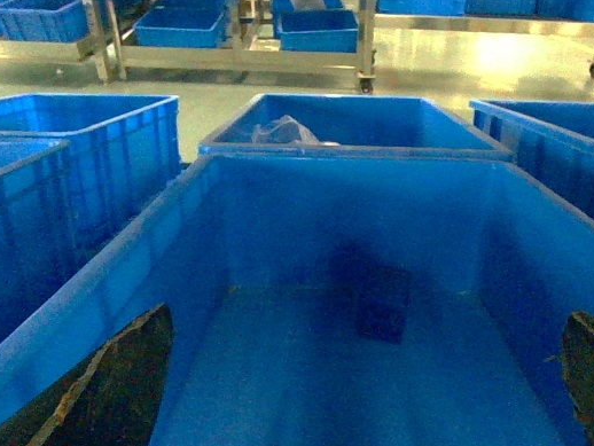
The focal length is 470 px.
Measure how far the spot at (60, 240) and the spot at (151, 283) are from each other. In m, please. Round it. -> 0.28 m
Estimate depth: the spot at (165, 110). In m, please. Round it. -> 0.89 m
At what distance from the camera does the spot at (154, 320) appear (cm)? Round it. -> 10 cm
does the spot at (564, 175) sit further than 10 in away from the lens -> yep
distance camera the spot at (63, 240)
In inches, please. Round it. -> 21 in
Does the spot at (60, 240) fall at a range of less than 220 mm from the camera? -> nope
